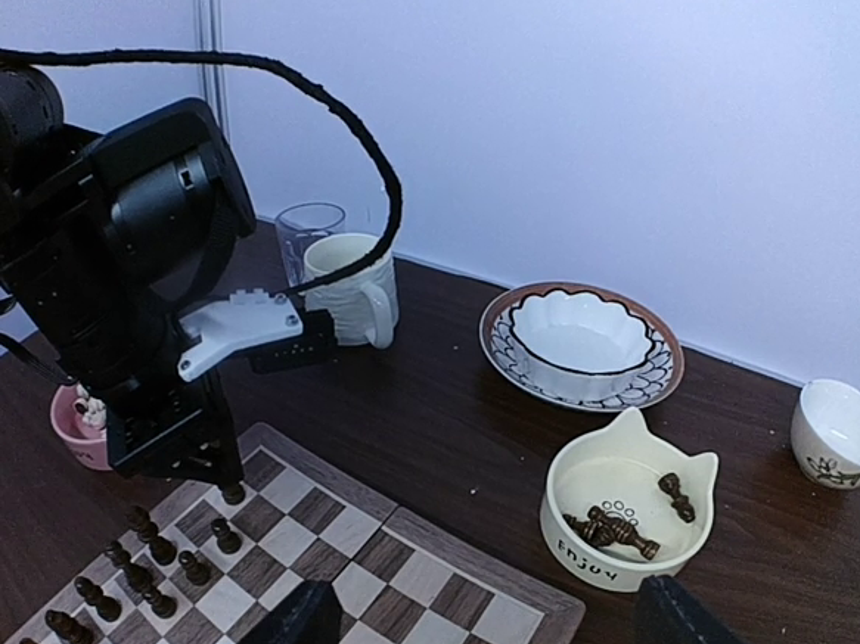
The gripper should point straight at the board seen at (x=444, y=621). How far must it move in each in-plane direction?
left 0.023 m / down 0.172 m
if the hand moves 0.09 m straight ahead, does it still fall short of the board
yes
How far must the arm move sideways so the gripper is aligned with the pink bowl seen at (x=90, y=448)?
left 0.320 m
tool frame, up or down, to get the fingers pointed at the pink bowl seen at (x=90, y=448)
down
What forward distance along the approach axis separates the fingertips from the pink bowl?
roughly 0.192 m
